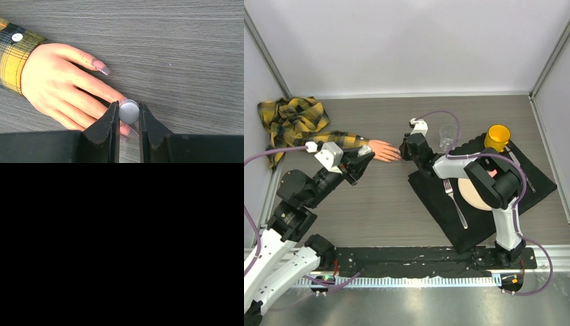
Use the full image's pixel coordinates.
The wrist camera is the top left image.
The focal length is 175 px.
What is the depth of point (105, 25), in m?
0.22
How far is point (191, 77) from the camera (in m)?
0.17
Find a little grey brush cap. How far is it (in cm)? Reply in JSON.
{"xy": [129, 112], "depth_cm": 12.9}
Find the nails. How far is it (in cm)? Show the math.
Pixel: (102, 68)
Edges: (92, 60), (109, 73)
Apparent span = sqrt((109 - 92)**2 + (73 - 60)**2) = 21 px
Real span ~ 2.5 cm
Depth = focal length * real span / apparent span = 175 * 2.5 / 21 = 20.8 cm
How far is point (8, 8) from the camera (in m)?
0.29
